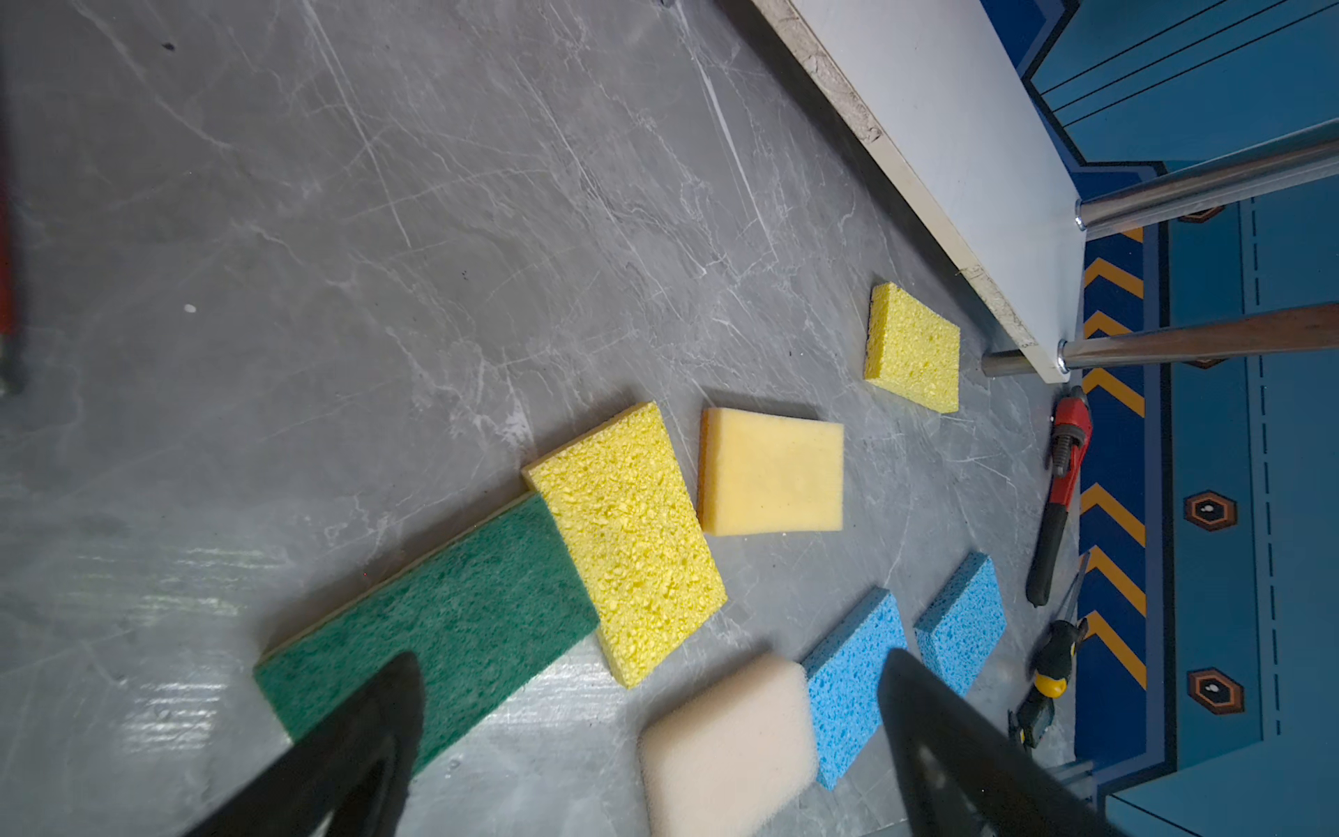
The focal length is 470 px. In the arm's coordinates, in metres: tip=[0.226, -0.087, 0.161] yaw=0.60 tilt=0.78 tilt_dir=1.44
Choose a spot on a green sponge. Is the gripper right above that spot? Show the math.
Green sponge: at (450, 615)
Spot straight below the gripper: (492, 558)
Offset right in the image: about -0.016 m
Offset up in the image: about -0.020 m
Image right, in the arm's axes = (cos(yaw), sin(yaw)) = (cos(0.60), sin(0.60)) = (0.825, 0.565)
Image up, in the arm's axes = (-sin(yaw), cos(yaw)) = (-0.565, 0.825)
Move = offset right * image right + offset up * image up = -0.016 * (0.825, 0.565) + (-0.020) * (-0.565, 0.825) = (-0.002, -0.026) m
Target = tip + move = (0.226, -0.087) + (-0.002, -0.026) = (0.224, -0.113) m
Length of the move = sqrt((-0.002)^2 + (-0.026)^2) = 0.026 m
Lined up (within 0.02 m)? 0.026 >= 0.02, so no
